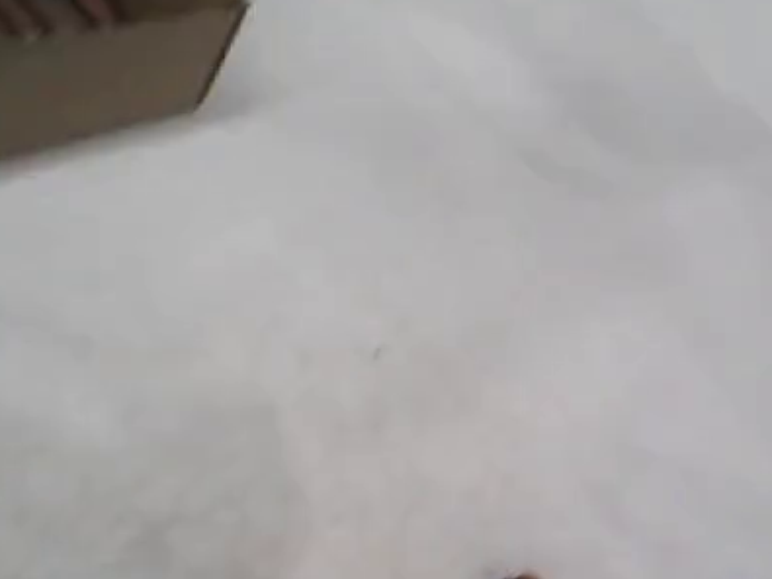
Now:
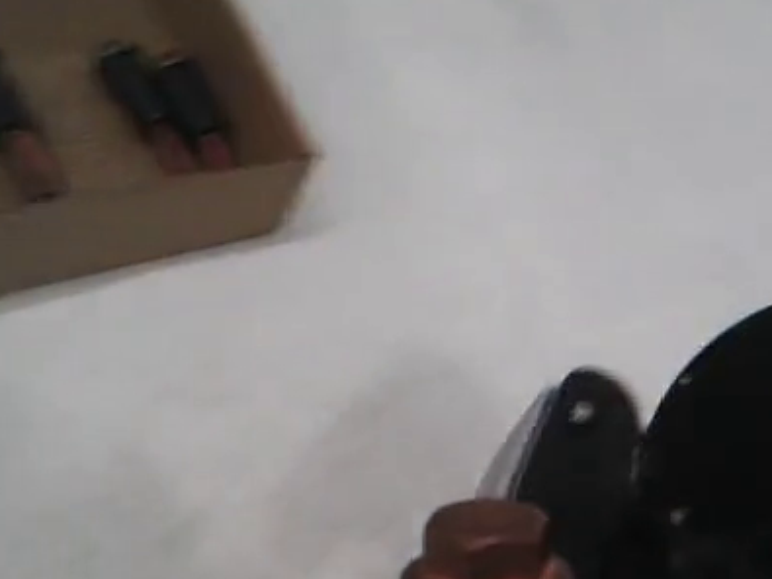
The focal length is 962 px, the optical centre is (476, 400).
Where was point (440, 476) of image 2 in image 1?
[763, 165]
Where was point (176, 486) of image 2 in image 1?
[438, 190]
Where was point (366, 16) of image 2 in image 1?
out of view
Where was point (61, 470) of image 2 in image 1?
[293, 171]
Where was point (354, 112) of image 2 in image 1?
out of view
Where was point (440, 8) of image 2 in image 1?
out of view
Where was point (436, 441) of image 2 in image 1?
[756, 114]
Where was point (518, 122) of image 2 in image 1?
out of view
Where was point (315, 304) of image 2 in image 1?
out of view
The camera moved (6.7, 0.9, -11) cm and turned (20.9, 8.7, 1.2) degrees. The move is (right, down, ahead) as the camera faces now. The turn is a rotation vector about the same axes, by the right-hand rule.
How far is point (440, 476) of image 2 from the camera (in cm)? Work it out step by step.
Same point in image 1: (763, 165)
Lens distortion: small
Without the rotation = (763, 165) rotated by (-20.9, -8.7, -1.2) degrees = (603, 519)
Disparity in x = 603 - 440 = 163 px
Pixels from centre = 603 - 476 = 127 px
Depth = (focal length * move right - pixels from centre * move ahead) / disparity = (962 * 6.7 - 127 * (-11)) / 163 = (6445.4 - (-1397)) / 163 = 7842.4 / 163 = 48.1 cm
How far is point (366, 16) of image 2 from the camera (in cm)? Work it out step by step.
Same point in image 1: out of view, so can't triangulate
Estimated depth ~ 65.3 cm
